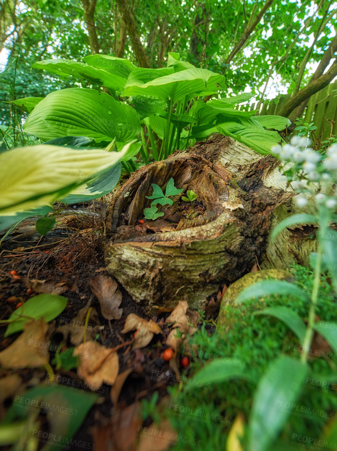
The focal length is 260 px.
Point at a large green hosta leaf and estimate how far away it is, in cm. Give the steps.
Position in the image: (83, 117)
Edge pixels: (29, 114), (139, 119)
Span in pixels = √((139 - 29)² + (119 - 114)²) = 110 px
Actual span ≈ 24.7 cm
Depth = focal length × actual span / span in pixels = 260 × 24.7 / 110 = 58.4 cm
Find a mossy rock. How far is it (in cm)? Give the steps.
Position in the image: (246, 283)
Edge pixels: (217, 318), (280, 269)
Span in pixels = √((280 - 217)² + (318 - 269)²) = 80 px
Actual span ≈ 11.2 cm
Depth = focal length × actual span / span in pixels = 260 × 11.2 / 80 = 36.4 cm
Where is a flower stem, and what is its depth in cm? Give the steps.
Position in the image: (312, 308)
Edge pixels: (304, 362), (319, 244)
Span in pixels = √((319 - 304)² + (362 - 244)²) = 119 px
Actual span ≈ 11.2 cm
Depth = focal length × actual span / span in pixels = 260 × 11.2 / 119 = 24.5 cm
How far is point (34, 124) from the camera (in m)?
0.567
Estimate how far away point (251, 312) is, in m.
0.327
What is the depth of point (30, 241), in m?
0.549
